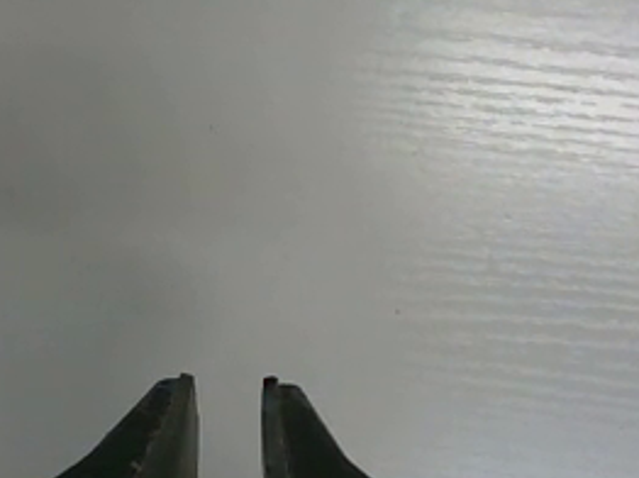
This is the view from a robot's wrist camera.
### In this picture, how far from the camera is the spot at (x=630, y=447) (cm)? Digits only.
20.7

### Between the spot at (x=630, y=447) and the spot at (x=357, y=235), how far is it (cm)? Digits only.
7.5

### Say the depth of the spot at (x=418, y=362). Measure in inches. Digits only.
8.0

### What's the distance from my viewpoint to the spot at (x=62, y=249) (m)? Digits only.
0.197

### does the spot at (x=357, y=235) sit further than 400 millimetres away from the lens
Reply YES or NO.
NO

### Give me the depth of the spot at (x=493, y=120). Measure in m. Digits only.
0.192

